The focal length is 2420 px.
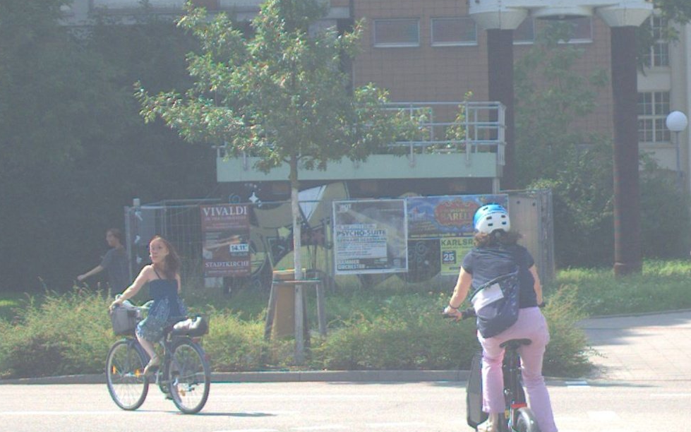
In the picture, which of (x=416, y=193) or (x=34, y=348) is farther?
(x=416, y=193)

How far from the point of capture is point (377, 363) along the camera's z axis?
97.5ft

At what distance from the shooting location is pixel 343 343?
30275 millimetres

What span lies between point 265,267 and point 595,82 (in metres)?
17.0

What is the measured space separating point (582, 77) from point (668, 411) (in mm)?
46627

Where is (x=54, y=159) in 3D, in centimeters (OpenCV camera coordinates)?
(-583, -111, 4880)

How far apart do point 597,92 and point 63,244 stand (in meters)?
13.1

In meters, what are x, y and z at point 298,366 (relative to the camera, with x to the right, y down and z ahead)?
(-0.58, 1.85, 29.83)

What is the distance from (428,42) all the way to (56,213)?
2215cm

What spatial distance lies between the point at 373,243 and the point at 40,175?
10.6 metres

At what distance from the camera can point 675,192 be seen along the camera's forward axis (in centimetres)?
5354

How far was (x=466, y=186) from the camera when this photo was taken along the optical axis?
134ft

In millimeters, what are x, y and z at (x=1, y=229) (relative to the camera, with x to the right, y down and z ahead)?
(-7057, 279, 49894)

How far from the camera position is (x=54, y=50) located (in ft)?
148

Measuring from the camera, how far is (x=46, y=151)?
48.2 metres

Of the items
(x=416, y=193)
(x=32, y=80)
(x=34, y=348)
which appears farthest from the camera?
(x=32, y=80)

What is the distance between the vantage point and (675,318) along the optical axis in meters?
36.2

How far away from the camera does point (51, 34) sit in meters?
43.8

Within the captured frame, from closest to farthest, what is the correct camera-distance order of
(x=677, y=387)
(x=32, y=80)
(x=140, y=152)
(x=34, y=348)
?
1. (x=677, y=387)
2. (x=34, y=348)
3. (x=32, y=80)
4. (x=140, y=152)

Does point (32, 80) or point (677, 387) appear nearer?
point (677, 387)

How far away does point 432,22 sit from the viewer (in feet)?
224

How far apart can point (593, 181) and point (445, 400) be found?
89.4ft

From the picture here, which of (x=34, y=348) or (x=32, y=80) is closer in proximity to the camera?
(x=34, y=348)
